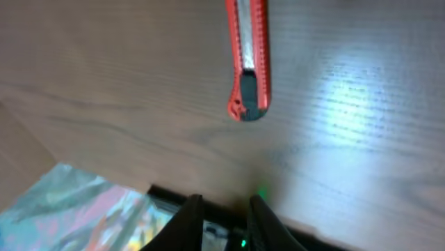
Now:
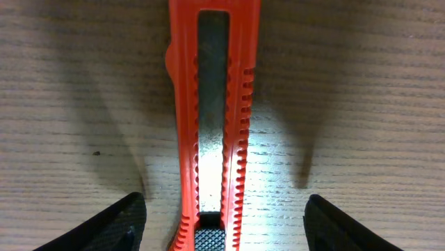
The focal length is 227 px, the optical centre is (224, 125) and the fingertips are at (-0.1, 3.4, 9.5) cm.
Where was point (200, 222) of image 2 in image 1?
[243, 72]
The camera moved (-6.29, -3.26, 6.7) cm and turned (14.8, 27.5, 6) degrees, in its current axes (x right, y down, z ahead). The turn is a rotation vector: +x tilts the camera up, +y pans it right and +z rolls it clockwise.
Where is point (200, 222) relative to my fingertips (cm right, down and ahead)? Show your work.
In image 1: (243, 72)
Lens distortion: small
Without the rotation = (243, 72) rotated by (-14.8, -27.5, -6) degrees = (127, 135)
Shift in y = 135 - 222 = -87 px
Pixels from centre = 135 - 125 = 10 px
Depth = (focal length * move down - pixels from centre * move ahead) / shift = (227 * (-3.26) - 10 * 6.7) / (-87) = (-740.02 - 67) / (-87) = -807.02 / (-87) = 9.3 cm
Right of the camera = (x - centre x) * depth / focal length = (200 - 224) * 9.3 / 227 = -1.0 cm
Down from the camera = (y - centre y) * depth / focal length = (222 - 125) * 9.3 / 227 = 4.0 cm
From the fingertips = (right, down, depth) - fingertips = (-1.0, 4.0, 9.3) - (-0.1, 3.4, 9.5) = (-0.9, 0.6, -0.2) cm
Would the fingertips close on that exact spot? yes
